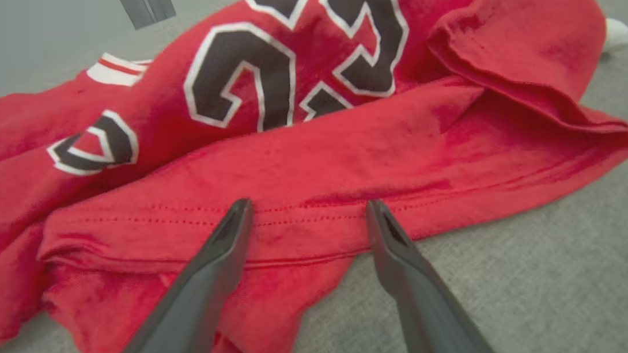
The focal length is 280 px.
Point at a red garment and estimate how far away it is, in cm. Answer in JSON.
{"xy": [479, 142], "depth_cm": 12.7}
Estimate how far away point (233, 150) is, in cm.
11.5
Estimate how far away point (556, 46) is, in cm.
12.7
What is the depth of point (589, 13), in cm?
12.7
